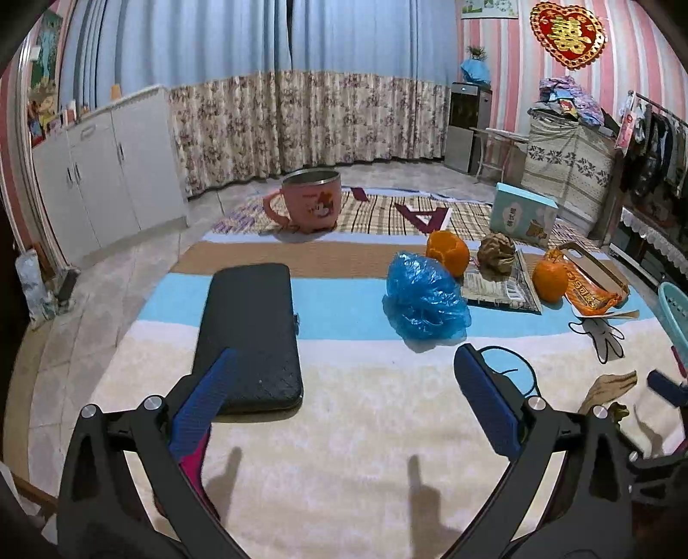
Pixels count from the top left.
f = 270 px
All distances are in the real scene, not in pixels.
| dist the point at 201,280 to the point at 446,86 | 3.26 metres |
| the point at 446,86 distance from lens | 2.32 metres |
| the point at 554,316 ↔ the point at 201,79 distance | 2.37 metres |
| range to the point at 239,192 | 1.93 metres |
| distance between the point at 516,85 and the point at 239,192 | 2.93 metres |
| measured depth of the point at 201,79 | 1.42 metres |
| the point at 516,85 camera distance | 1.79 metres |
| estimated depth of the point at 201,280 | 0.26 metres |
